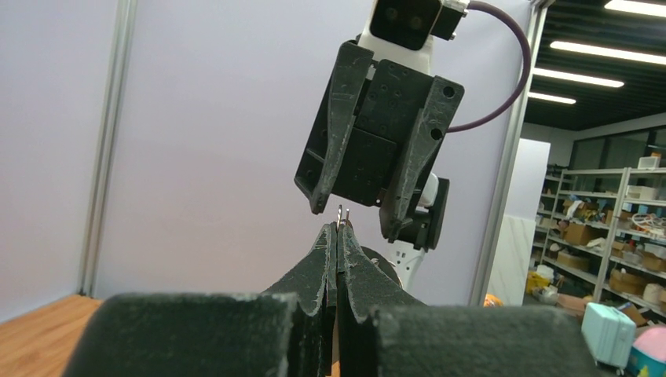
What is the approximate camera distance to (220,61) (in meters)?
0.88

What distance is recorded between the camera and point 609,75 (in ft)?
13.12

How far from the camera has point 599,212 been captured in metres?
4.80

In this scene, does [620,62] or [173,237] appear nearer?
[173,237]

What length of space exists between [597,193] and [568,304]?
1.80 meters

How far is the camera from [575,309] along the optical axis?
13.488ft

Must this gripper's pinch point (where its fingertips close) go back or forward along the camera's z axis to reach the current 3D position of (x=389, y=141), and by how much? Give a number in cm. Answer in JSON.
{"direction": "forward", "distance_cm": 8.8}

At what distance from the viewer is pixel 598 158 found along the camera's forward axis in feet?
17.35

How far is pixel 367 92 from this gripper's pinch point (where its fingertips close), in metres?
0.12

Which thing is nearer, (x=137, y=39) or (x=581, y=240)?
(x=137, y=39)

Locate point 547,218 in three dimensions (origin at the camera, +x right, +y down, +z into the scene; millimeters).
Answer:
(3547, 459, 5727)

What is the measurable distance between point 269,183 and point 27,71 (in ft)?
1.77

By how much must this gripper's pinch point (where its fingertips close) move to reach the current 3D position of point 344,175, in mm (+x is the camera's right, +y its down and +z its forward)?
(5, -29, 94)

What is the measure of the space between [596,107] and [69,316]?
620.7cm

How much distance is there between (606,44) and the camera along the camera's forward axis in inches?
135.23

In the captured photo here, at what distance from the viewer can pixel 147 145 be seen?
0.90 metres

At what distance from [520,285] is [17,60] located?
4316 millimetres

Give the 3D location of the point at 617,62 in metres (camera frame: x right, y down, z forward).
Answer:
(3.061, -1.421, 3.688)

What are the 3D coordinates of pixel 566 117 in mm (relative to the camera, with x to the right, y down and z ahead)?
(3618, -1182, 5347)

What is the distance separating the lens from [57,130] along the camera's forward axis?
764 millimetres

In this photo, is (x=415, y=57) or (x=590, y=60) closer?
(x=415, y=57)

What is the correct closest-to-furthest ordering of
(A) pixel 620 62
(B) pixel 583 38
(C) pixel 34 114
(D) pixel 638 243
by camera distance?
(C) pixel 34 114 < (B) pixel 583 38 < (A) pixel 620 62 < (D) pixel 638 243

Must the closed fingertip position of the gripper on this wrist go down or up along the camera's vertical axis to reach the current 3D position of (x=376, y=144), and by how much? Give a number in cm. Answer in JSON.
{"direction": "up", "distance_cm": 5.1}

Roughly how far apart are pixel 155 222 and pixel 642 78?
5.18 meters

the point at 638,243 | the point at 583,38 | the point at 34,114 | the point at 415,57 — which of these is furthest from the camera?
the point at 638,243

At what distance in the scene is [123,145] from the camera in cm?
90.6

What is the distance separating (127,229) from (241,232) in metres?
0.32
